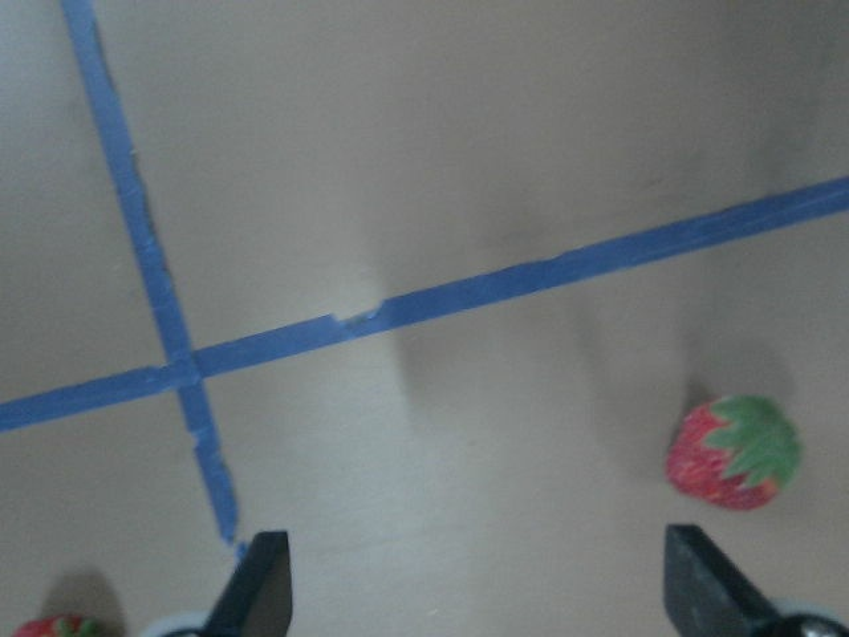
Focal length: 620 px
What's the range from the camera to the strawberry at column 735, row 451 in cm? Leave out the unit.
17.0

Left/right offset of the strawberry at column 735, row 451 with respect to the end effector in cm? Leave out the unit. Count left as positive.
-7.3

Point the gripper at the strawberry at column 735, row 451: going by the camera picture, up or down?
up

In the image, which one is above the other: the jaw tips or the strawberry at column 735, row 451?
the strawberry at column 735, row 451

